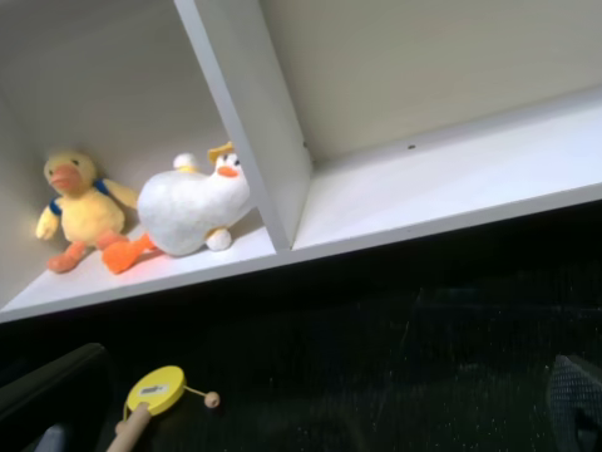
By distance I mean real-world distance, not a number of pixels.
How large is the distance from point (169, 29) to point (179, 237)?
21.6cm

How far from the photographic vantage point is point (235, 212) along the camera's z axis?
13.87 inches

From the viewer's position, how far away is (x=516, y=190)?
0.962 feet

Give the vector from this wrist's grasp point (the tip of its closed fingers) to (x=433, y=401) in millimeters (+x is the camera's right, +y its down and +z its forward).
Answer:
(86, 85, 170)

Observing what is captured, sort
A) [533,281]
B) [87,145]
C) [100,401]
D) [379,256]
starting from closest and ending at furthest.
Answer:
[100,401] < [533,281] < [379,256] < [87,145]

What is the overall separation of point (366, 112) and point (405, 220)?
0.198 meters

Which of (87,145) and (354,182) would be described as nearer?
(354,182)

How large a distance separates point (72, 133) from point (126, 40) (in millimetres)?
130

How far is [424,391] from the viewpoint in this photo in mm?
278

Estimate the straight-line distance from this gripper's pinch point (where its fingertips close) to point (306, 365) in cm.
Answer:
24.8

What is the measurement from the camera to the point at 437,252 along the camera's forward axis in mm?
411

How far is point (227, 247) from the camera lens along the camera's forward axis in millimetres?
362

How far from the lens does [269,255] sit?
0.330 m

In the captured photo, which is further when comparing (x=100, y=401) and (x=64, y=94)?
(x=64, y=94)

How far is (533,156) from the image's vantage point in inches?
13.04

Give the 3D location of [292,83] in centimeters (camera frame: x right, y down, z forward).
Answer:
(-0.9, -15.6, 45.0)

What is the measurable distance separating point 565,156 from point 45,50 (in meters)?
0.506

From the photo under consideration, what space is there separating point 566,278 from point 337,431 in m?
0.218

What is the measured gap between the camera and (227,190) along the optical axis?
342mm

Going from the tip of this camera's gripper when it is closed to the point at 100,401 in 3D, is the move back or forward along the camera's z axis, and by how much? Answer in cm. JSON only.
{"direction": "back", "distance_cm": 1.7}

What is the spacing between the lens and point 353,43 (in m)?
0.427

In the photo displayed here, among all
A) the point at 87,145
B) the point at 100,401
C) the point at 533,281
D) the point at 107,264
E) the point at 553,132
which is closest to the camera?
the point at 100,401

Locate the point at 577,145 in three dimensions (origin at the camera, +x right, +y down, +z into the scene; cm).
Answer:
(22.3, -6.5, 32.5)

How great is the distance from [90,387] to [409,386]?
25.0 cm

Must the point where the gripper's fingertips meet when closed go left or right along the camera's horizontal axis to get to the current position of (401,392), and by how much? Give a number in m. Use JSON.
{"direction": "right", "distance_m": 0.068}

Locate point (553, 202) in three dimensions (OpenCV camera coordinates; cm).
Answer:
(17.4, -1.6, 27.8)
